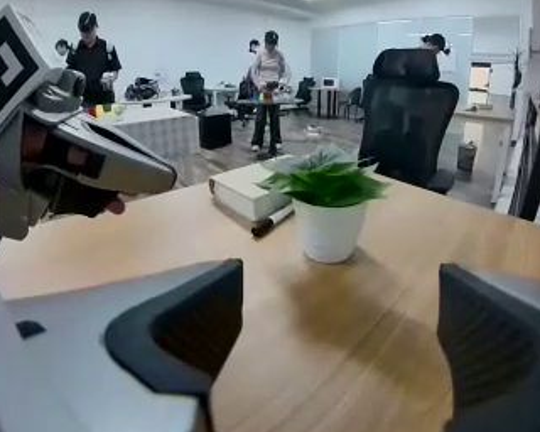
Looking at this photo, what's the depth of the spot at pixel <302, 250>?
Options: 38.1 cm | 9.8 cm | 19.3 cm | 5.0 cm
38.1 cm
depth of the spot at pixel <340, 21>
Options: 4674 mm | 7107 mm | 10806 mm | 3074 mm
4674 mm
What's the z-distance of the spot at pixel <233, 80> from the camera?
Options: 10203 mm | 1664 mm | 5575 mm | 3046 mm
5575 mm
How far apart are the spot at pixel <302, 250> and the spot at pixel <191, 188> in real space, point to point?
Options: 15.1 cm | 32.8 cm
32.8 cm
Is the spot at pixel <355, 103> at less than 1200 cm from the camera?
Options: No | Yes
Yes
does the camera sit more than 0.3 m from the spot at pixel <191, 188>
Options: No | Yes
Yes
